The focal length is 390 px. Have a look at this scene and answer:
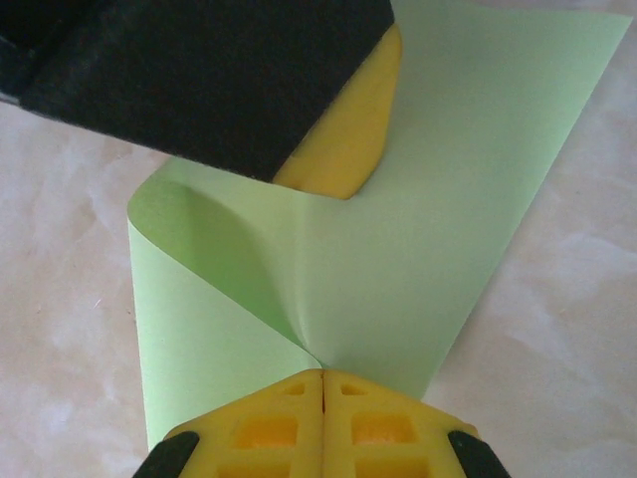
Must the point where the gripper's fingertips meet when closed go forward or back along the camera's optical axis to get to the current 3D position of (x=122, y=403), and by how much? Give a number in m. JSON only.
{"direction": "forward", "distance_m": 0.024}

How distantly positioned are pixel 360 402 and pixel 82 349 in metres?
0.099

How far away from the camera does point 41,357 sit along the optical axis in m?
0.131

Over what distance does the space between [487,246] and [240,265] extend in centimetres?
6.4

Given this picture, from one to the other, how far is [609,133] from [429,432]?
0.253 ft

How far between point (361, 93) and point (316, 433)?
0.059m

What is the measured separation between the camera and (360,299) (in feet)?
0.318

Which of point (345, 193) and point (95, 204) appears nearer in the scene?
point (345, 193)

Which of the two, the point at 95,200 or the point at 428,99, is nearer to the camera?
the point at 428,99

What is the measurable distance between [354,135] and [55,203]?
0.121 m

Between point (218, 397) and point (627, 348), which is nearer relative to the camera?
point (627, 348)

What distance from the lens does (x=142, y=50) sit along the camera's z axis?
51 mm

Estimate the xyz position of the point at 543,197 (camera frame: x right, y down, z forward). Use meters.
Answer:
(0.052, -0.011, 0.090)

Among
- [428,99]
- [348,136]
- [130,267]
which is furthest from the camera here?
[130,267]

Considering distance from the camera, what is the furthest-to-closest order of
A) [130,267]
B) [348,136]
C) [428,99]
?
[130,267], [428,99], [348,136]

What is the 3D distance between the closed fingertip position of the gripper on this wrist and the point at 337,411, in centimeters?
2.4

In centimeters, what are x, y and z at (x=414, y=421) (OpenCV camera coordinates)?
(1.7, 3.1, 6.7)

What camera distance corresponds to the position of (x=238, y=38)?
5.6cm

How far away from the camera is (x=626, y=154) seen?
0.281 feet

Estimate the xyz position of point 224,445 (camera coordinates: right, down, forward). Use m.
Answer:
(-0.015, 0.032, 0.061)

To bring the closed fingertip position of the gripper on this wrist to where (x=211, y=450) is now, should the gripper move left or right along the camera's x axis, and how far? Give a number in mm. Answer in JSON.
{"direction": "left", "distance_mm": 17}

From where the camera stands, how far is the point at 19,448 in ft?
0.417

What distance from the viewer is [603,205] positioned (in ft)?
0.281

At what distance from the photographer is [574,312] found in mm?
84

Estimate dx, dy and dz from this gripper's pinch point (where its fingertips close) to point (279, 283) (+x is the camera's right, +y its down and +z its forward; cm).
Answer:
(-1.1, -2.5, 1.1)

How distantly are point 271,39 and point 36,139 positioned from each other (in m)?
0.136

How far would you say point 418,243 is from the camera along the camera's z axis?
95 millimetres
